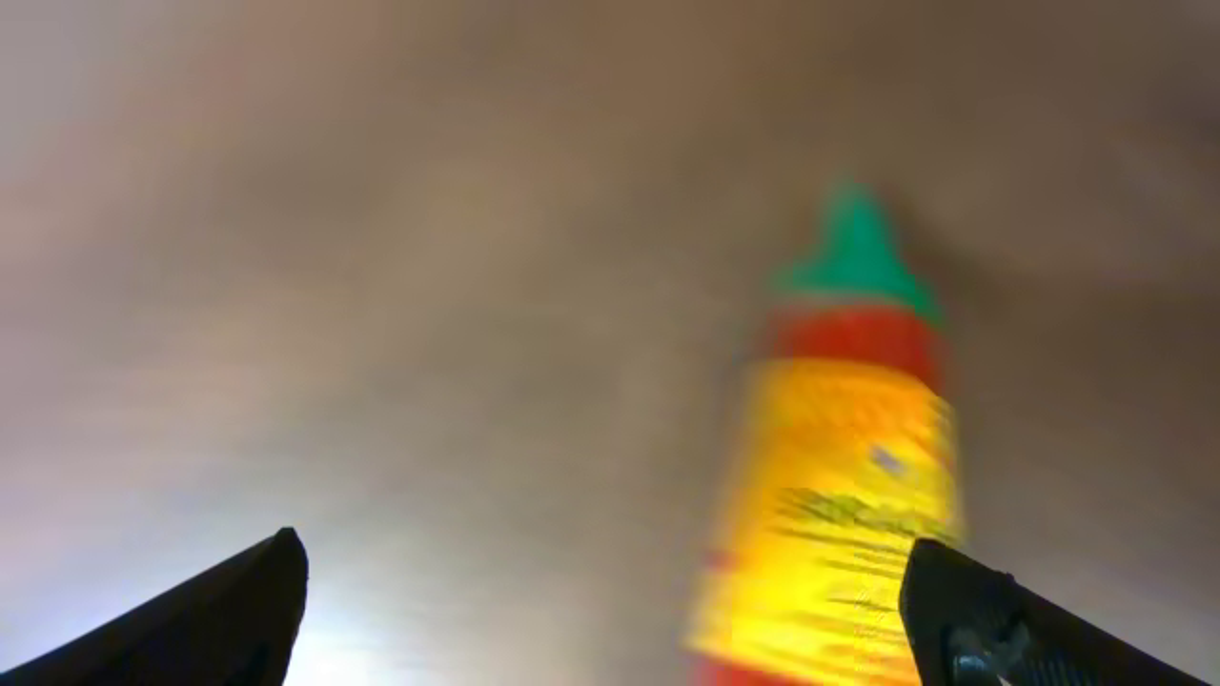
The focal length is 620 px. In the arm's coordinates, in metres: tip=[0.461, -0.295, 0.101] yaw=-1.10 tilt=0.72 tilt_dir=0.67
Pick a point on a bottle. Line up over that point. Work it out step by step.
Bottle: at (845, 492)
Spot straight below the gripper: (662, 538)
Error right in the picture ≈ 0.051 m
Error up in the picture ≈ 0.014 m
Picture right, in the arm's axes = (cos(yaw), sin(yaw)) = (cos(-1.10), sin(-1.10)) = (0.454, -0.891)
Picture up, in the arm's axes = (-sin(yaw), cos(yaw)) = (0.891, 0.454)
Move = error right × picture right + error up × picture up = 0.051 × (0.454, -0.891) + 0.014 × (0.891, 0.454) = (0.036, -0.039) m
Goal = tip + move = (0.461, -0.295) + (0.036, -0.039) = (0.497, -0.334) m
Distance to move = √(0.036² + (-0.039)²) = 0.053 m
Lined up before moving (within 0.02 m)? 0.053 ≥ 0.02, so no
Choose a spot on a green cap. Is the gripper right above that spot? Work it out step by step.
Green cap: at (853, 267)
Spot straight below the gripper: (662, 538)
Error right in the picture ≈ 0.065 m
Error up in the picture ≈ 0.085 m
Picture right, in the arm's axes = (cos(yaw), sin(yaw)) = (cos(-1.10), sin(-1.10)) = (0.454, -0.891)
Picture up, in the arm's axes = (-sin(yaw), cos(yaw)) = (0.891, 0.454)
Move = error right × picture right + error up × picture up = 0.065 × (0.454, -0.891) + 0.085 × (0.891, 0.454) = (0.105, -0.019) m
Goal = tip + move = (0.461, -0.295) + (0.105, -0.019) = (0.566, -0.314) m
Distance to move = √(0.105² + (-0.019)²) = 0.107 m
Lined up (within 0.02 m)? 0.107 ≥ 0.02, so no
